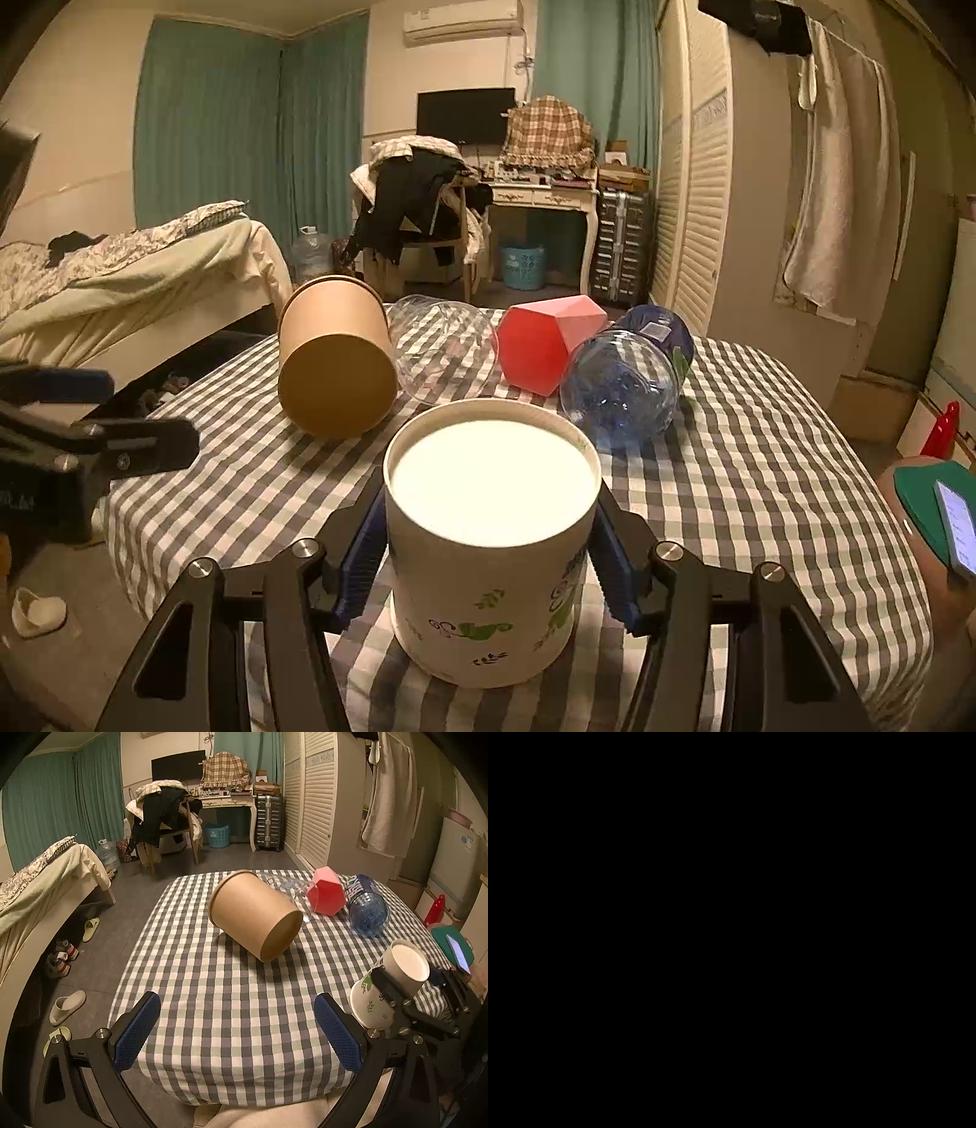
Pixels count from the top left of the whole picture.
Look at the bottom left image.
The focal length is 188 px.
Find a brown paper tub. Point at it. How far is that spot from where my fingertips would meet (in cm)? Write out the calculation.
Where the fingertips would meet: pixel (236, 989), depth ≈ 13.1 cm
Brown paper tub: pixel (256, 915), depth ≈ 19.0 cm
Ahead = object depth − fingertip depth = 19.0 − 13.1 = 5.9 cm
Right of the fingertips ≈ 2.0 cm
Down from the fingertips ≈ -6.1 cm
Straight-line distance = √(ahead² + right² + down²) = √(5.9² + 2.0² + (-6.1)²) = 8.7 cm
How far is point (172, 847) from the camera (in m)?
2.002
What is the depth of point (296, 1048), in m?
0.150
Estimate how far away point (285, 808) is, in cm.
190.5
